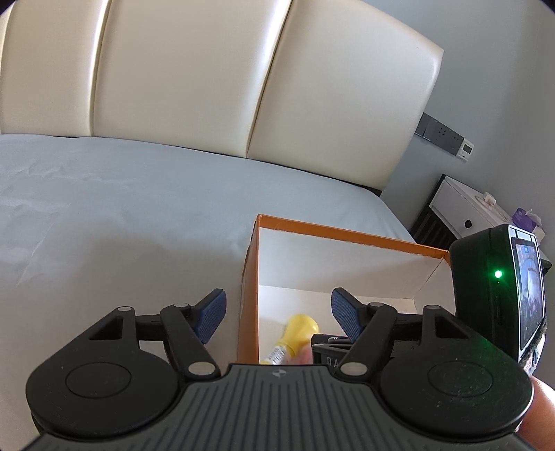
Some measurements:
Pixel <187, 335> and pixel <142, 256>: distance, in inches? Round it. 12 inches
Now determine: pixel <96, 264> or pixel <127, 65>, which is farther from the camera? Pixel <127, 65>
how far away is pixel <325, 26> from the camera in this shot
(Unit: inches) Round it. 18 inches
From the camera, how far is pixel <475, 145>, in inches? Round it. 31 inches
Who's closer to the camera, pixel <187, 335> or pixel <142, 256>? Pixel <187, 335>
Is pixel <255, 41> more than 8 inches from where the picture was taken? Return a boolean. True
